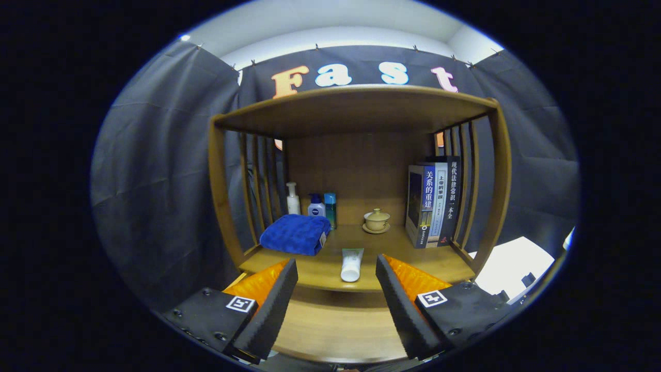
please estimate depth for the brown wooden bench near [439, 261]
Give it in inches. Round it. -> 13
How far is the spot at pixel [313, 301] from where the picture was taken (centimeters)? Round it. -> 35
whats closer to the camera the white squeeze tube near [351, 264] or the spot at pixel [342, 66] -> white squeeze tube near [351, 264]
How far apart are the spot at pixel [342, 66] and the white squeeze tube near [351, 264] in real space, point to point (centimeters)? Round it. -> 103
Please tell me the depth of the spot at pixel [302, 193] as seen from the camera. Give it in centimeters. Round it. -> 66
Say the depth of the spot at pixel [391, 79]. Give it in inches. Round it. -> 26
